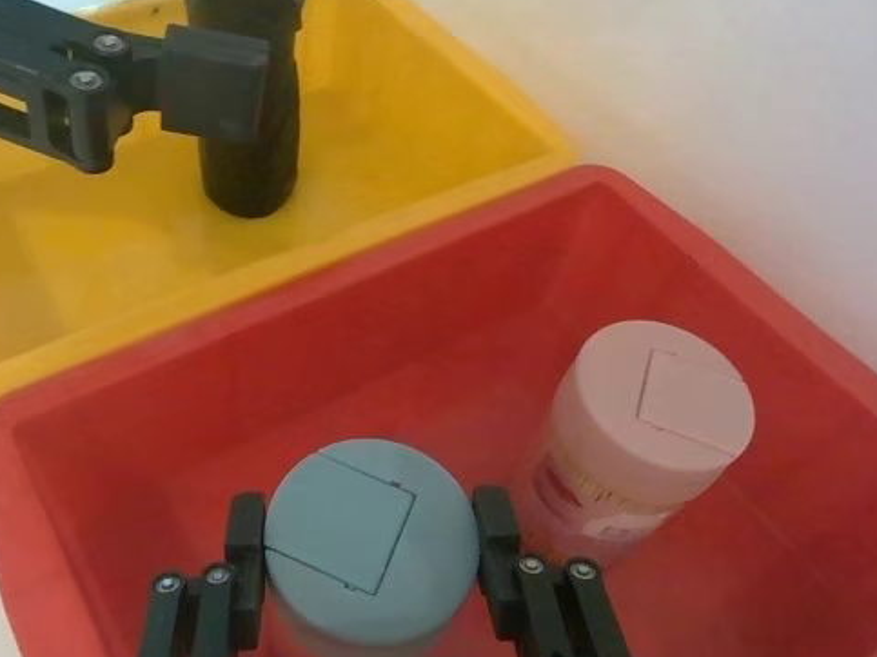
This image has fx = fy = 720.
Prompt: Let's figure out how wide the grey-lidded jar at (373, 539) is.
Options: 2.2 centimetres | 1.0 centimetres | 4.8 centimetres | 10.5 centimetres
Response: 4.8 centimetres

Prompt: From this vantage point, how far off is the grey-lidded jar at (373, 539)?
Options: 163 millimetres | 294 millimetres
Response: 163 millimetres

